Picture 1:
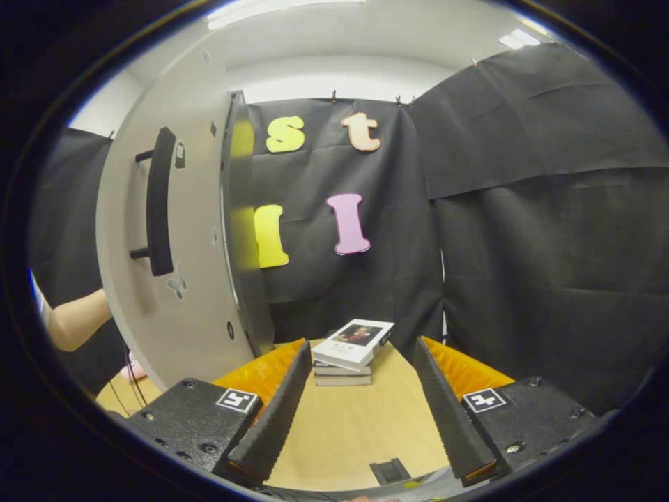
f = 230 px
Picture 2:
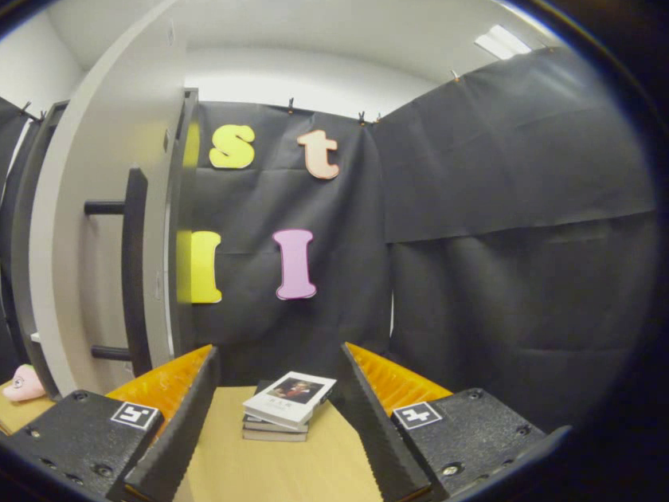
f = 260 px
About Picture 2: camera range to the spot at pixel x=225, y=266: 823 millimeters
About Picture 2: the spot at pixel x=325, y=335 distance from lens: 940 millimeters
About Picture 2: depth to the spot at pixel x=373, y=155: 1065 millimeters
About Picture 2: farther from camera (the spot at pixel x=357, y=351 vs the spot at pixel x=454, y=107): The spot at pixel x=454, y=107
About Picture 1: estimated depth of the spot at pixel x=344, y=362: 526 millimeters
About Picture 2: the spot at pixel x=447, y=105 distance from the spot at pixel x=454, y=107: 37 millimeters
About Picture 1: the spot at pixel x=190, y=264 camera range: 272 millimeters
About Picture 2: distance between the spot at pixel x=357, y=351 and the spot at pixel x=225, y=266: 785 millimeters
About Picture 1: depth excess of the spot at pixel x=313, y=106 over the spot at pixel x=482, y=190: 312 millimeters
